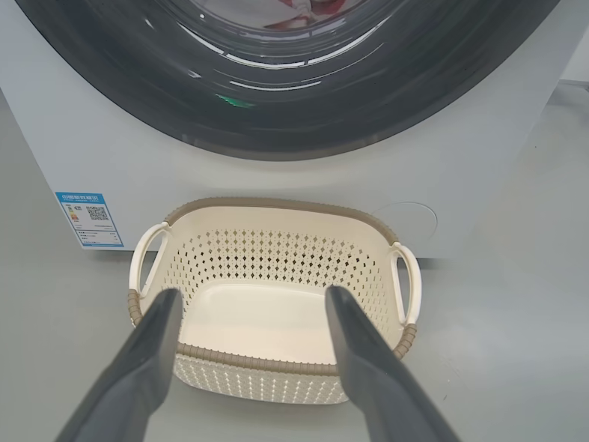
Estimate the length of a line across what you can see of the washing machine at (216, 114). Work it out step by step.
Actual size ≈ 56.4 cm
Endpoints: (13, 114), (539, 114)
Size in pixels = 539 - 13 = 526 px
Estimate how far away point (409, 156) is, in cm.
41.9
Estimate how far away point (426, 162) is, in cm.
42.3
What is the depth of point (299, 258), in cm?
50.8
